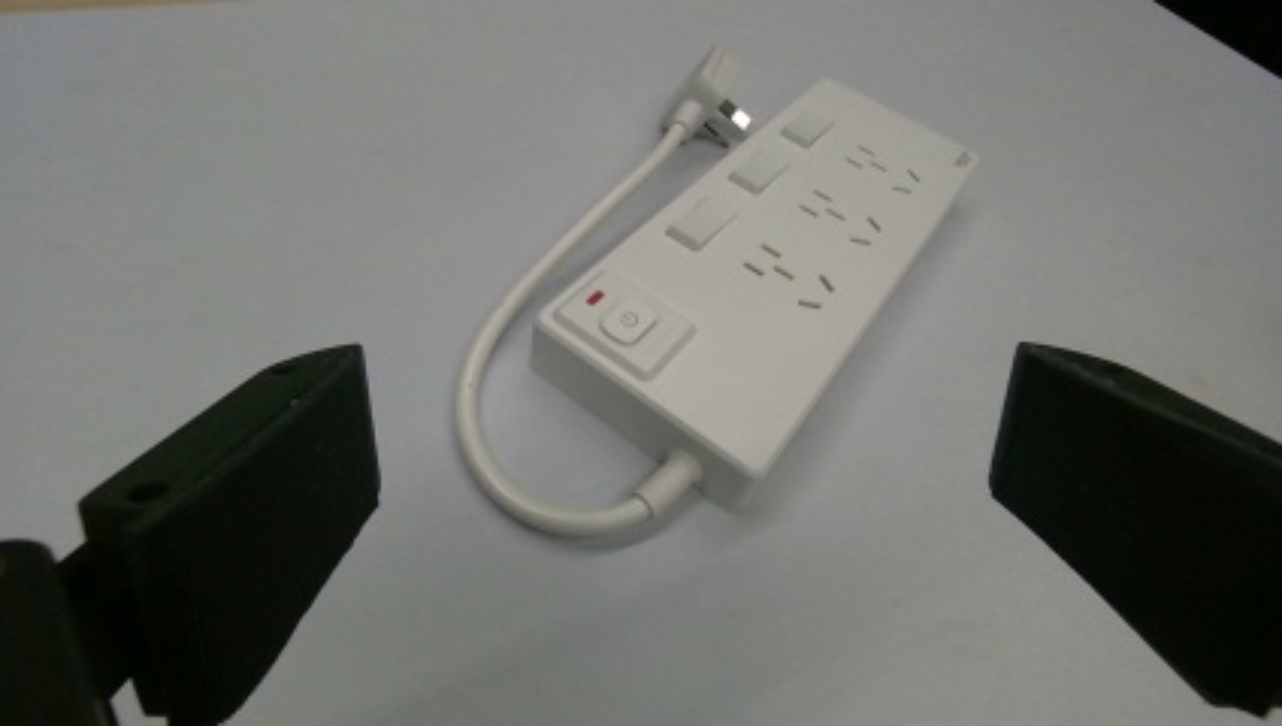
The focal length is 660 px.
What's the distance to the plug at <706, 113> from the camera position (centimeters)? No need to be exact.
roughly 30 cm
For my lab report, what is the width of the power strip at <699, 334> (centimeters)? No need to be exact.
roughly 8 cm
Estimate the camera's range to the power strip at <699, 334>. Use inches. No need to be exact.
roughly 8 in
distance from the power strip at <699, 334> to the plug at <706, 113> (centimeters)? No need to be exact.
roughly 13 cm
